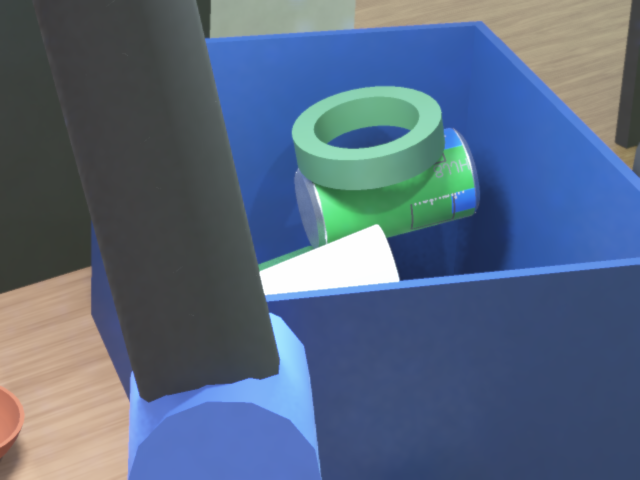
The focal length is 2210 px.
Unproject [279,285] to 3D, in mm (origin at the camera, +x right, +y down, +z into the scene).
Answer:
(-25, 29, 1386)

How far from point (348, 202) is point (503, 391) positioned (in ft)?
0.897

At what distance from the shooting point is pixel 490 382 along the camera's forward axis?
1329 mm

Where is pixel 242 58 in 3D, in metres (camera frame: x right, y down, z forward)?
(-0.057, -0.133, 1.622)

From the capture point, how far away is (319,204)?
1.561m

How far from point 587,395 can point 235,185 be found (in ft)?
1.113

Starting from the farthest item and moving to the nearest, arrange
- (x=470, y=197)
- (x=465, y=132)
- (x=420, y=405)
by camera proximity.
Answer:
(x=465, y=132), (x=470, y=197), (x=420, y=405)

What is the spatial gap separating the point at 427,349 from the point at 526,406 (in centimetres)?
8.3

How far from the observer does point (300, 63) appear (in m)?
1.638

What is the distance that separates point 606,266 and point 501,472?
14.7cm

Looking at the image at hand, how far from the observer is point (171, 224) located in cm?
109.0

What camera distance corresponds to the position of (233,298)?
3.676 feet

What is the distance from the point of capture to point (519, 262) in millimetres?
1624

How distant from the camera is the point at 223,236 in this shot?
1106 millimetres

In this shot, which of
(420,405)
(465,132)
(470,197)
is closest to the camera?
(420,405)

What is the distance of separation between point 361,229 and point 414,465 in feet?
0.908

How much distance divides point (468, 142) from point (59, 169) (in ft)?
1.518

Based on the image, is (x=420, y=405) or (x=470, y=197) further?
(x=470, y=197)

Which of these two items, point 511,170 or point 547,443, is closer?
point 547,443

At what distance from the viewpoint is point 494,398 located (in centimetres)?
133.5

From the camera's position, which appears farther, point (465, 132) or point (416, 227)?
point (465, 132)

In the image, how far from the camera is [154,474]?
1.135 meters

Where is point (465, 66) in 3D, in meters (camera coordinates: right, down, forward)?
(0.111, -0.132, 1.680)
